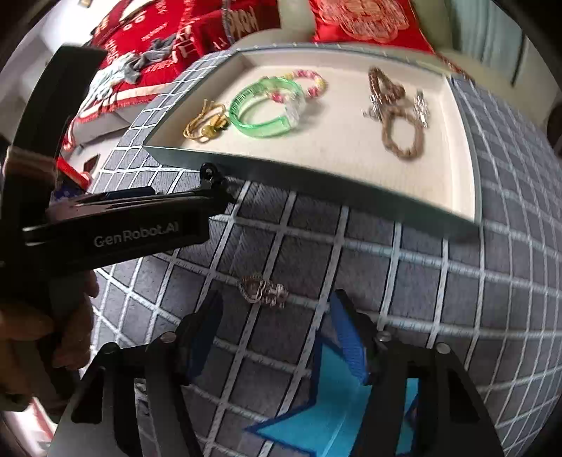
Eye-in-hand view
Q: What's the depth of the silver brooch at (263, 291) in this frame? Measure in centimeters. Round it. Write numbers in words.
A: Fourteen centimetres.
Q: What's the distance from my viewpoint to the spot at pixel (174, 337)? Measure in centimeters. Round it. Write numbers in words.
A: Seven centimetres.
Q: Please identify which of the spot at pixel (348, 99) and the spot at pixel (149, 91) is nearest the camera.
A: The spot at pixel (348, 99).
Q: Depth to the spot at pixel (262, 372), please. Measure in centimeters. Round it. Write numbers in words.
A: Twelve centimetres.
Q: Depth of the spot at pixel (400, 206) from the viewer? Measure in centimeters. Round it. Write numbers in words.
A: Eleven centimetres.
Q: Compared with the spot at pixel (144, 290), is the spot at pixel (304, 283) farther from the camera?
A: No.
Q: In the actual world, the silver brooch at (263, 291) is how far from the spot at pixel (262, 372)? Measure in centimeters. Round it. Write numbers in words.
A: Five centimetres.
